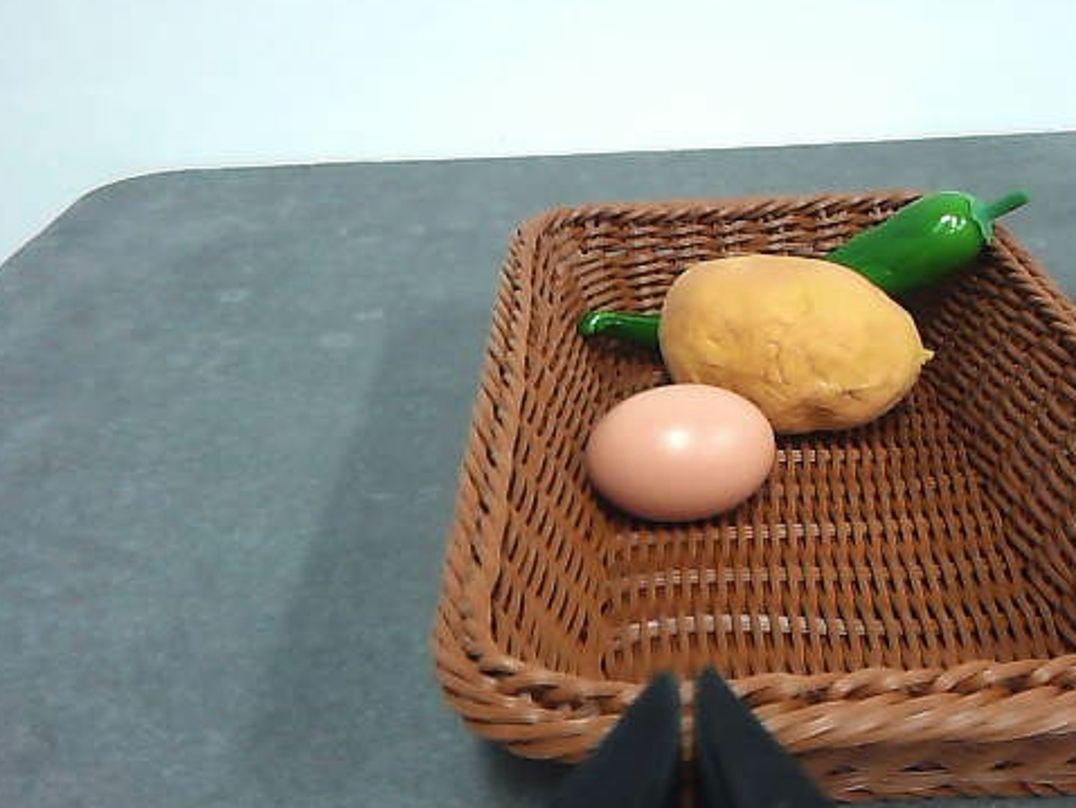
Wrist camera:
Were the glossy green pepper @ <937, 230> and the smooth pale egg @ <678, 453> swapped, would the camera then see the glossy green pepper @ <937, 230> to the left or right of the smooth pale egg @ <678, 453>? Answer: Left.
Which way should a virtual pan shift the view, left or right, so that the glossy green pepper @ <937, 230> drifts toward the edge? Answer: Left.
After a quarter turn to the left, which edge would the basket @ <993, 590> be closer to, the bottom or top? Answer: Top.
